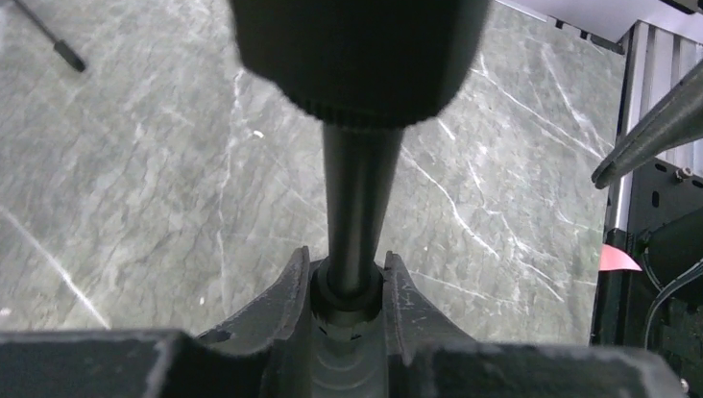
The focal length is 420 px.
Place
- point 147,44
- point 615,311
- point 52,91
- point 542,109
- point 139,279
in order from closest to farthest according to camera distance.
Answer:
1. point 139,279
2. point 615,311
3. point 52,91
4. point 147,44
5. point 542,109

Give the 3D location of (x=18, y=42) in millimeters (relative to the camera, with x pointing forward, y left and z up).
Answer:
(331, 254, 119)

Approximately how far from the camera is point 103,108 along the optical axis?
0.31 meters

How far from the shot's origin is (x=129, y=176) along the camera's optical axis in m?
0.29

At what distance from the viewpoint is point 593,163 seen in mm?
350

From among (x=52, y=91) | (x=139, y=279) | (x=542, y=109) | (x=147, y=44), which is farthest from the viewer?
(x=542, y=109)

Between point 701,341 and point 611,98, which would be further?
point 611,98

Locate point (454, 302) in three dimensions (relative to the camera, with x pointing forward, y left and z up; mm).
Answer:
(280, -71, -71)

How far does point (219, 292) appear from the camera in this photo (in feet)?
0.87

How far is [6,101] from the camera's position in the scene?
30.7 centimetres

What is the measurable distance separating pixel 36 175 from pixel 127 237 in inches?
3.07

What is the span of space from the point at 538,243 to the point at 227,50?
0.969ft

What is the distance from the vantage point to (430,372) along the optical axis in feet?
0.13

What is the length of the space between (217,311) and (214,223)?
60 mm

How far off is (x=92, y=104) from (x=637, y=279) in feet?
1.39

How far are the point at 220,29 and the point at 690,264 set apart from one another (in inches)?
15.77

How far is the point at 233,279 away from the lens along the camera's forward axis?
0.27m

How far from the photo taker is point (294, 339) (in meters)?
0.08

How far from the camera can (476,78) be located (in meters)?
0.38

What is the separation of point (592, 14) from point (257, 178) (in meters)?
0.42

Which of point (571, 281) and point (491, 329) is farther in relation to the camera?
point (571, 281)

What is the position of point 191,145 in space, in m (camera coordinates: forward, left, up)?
(0.309, 0.116, 0.039)
